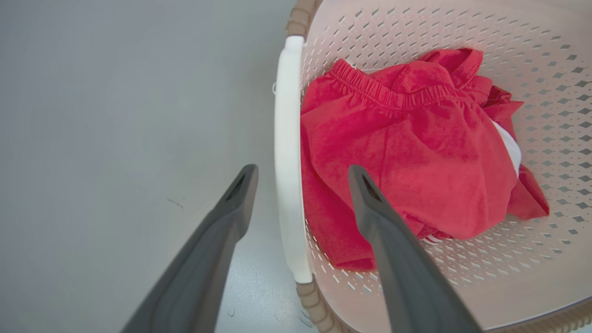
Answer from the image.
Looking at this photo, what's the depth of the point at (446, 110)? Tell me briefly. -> The camera is separated from the point at (446, 110) by 16.9 centimeters.
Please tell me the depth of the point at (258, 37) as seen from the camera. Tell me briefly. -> The camera is separated from the point at (258, 37) by 23.4 centimeters.
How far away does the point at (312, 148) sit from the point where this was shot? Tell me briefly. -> Measured from the camera, the point at (312, 148) is 16.6 centimeters away.
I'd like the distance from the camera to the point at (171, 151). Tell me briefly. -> Seen from the camera, the point at (171, 151) lies at a depth of 22.5 centimeters.
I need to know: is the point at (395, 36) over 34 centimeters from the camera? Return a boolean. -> False
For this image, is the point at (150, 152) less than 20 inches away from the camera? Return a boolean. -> True
